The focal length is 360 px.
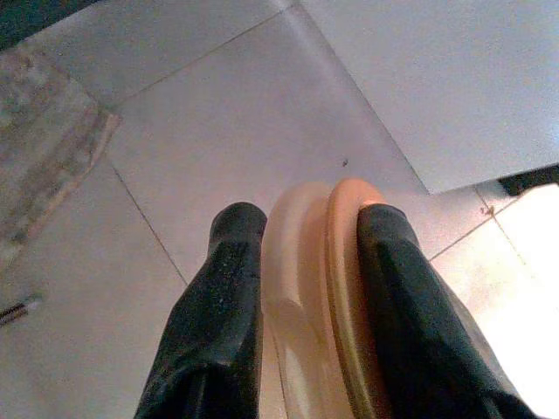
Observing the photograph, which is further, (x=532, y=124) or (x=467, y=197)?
(x=467, y=197)

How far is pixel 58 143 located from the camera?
65.5 centimetres

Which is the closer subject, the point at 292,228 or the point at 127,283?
the point at 292,228

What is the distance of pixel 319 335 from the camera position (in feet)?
0.22

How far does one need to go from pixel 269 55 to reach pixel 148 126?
10.87 inches

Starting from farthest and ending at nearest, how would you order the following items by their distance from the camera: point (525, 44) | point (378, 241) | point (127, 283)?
point (127, 283) → point (525, 44) → point (378, 241)

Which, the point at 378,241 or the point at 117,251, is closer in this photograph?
the point at 378,241

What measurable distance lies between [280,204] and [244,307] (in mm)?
41

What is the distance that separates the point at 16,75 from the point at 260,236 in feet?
2.60

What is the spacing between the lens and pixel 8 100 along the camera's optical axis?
649mm

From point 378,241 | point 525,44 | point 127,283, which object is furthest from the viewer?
point 127,283

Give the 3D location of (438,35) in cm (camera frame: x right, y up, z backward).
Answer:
(20.1, 22.2, -45.4)

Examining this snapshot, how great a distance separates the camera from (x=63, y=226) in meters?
0.67

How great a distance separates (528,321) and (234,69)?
77.8cm

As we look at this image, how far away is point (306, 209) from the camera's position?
9.2 centimetres

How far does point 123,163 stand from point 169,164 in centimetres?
8.9

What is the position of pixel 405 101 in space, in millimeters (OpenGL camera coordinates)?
(215, 184, -615)

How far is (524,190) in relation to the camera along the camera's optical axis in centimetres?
71.5

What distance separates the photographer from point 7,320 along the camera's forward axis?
641 mm

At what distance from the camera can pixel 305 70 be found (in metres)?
0.71

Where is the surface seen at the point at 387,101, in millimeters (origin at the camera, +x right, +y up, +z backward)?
(198, 200, -667)

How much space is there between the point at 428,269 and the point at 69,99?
2.501 ft

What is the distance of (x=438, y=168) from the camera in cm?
65.8
